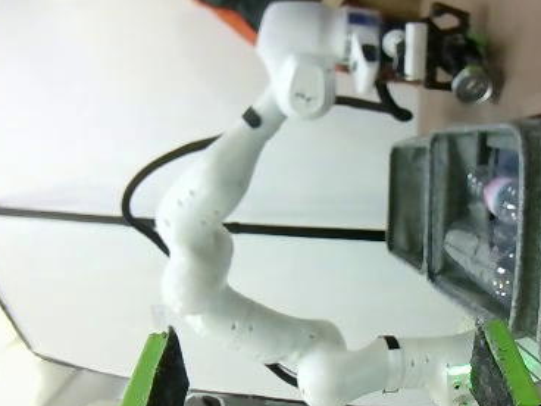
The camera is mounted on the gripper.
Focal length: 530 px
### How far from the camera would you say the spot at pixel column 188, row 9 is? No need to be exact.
The distance between the lens and the spot at pixel column 188, row 9 is 1.5 meters.

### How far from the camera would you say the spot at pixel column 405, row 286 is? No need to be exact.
The distance between the lens and the spot at pixel column 405, row 286 is 1.6 meters.

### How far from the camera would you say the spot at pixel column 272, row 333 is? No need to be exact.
The distance between the lens and the spot at pixel column 272, row 333 is 1.0 meters.

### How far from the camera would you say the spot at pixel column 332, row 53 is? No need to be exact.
The distance between the lens and the spot at pixel column 332, row 53 is 0.8 meters.

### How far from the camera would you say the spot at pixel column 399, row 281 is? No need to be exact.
The distance between the lens and the spot at pixel column 399, row 281 is 1.6 meters.

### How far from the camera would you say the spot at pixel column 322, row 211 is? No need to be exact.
The distance between the lens and the spot at pixel column 322, row 211 is 1.6 meters.

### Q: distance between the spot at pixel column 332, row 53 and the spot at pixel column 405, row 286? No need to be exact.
A string stretched from the spot at pixel column 332, row 53 to the spot at pixel column 405, row 286 would measure 1.0 meters.

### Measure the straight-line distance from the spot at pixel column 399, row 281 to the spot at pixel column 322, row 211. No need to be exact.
As the crow flies, the spot at pixel column 399, row 281 to the spot at pixel column 322, row 211 is 0.3 meters.

